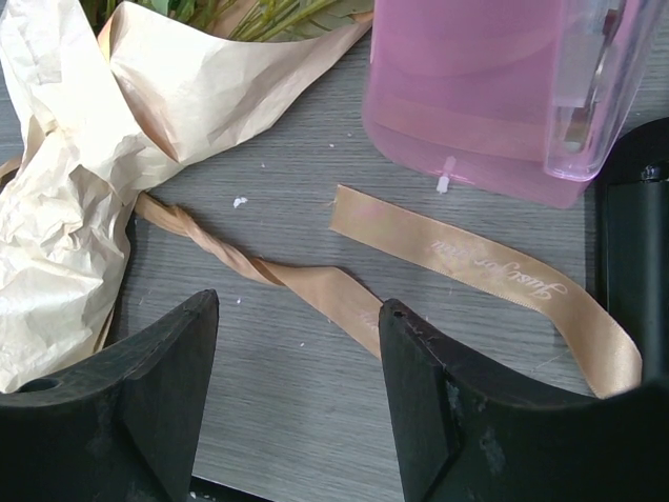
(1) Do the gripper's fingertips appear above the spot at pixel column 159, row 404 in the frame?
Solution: yes
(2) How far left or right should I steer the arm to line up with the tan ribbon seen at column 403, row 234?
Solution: 57 millimetres right
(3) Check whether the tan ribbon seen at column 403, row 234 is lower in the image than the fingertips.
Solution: no
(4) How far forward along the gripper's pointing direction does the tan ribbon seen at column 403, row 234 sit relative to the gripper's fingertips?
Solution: 87 millimetres
